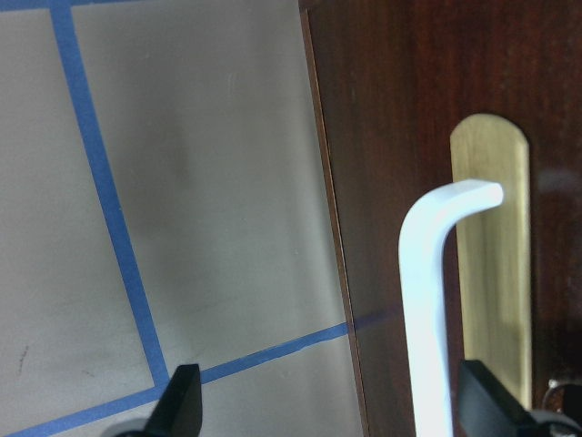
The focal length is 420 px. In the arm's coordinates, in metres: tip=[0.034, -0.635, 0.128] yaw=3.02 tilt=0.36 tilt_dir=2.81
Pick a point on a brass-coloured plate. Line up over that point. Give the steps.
Brass-coloured plate: at (491, 272)
Spot straight below the gripper: (245, 272)
Offset right in the image ≈ 0.048 m
Offset up in the image ≈ 0.041 m
Image right, in the arm's axes = (cos(yaw), sin(yaw)) = (cos(3.02), sin(3.02)) = (-0.993, 0.121)
Image up, in the arm's axes = (-sin(yaw), cos(yaw)) = (-0.121, -0.993)
Move = offset right * image right + offset up * image up = 0.048 * (-0.993, 0.121) + 0.041 * (-0.121, -0.993) = (-0.053, -0.035) m
New position = tip + move = (0.034, -0.635) + (-0.053, -0.035) = (-0.019, -0.670) m
Distance to move = sqrt((-0.053)^2 + (-0.035)^2) = 0.064 m
Already lined up (within 0.02 m)? 0.064 >= 0.02, so no
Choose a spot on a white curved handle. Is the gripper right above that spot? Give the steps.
White curved handle: at (428, 309)
Spot straight below the gripper: (245, 272)
Offset right in the image ≈ 0.022 m
Offset up in the image ≈ 0.034 m (measured parallel to the ground, though from here the point appears below the landing spot)
Image right, in the arm's axes = (cos(yaw), sin(yaw)) = (cos(3.02), sin(3.02)) = (-0.993, 0.121)
Image up, in the arm's axes = (-sin(yaw), cos(yaw)) = (-0.121, -0.993)
Move = offset right * image right + offset up * image up = 0.022 * (-0.993, 0.121) + 0.034 * (-0.121, -0.993) = (-0.026, -0.031) m
New position = tip + move = (0.034, -0.635) + (-0.026, -0.031) = (0.008, -0.666) m
Distance to move = sqrt((-0.026)^2 + (-0.031)^2) = 0.040 m
Lined up (within 0.02 m)? 0.040 >= 0.02, so no
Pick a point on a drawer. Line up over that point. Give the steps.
Drawer: at (392, 109)
Spot straight below the gripper: (245, 272)
Offset right in the image ≈ 0.047 m
Offset up in the image ≈ 0.098 m
Image right, in the arm's axes = (cos(yaw), sin(yaw)) = (cos(3.02), sin(3.02)) = (-0.993, 0.121)
Image up, in the arm's axes = (-sin(yaw), cos(yaw)) = (-0.121, -0.993)
Move = offset right * image right + offset up * image up = 0.047 * (-0.993, 0.121) + 0.098 * (-0.121, -0.993) = (-0.059, -0.092) m
New position = tip + move = (0.034, -0.635) + (-0.059, -0.092) = (-0.025, -0.727) m
Distance to move = sqrt((-0.059)^2 + (-0.092)^2) = 0.109 m
Already lined up (within 0.02 m)? 0.109 >= 0.02, so no
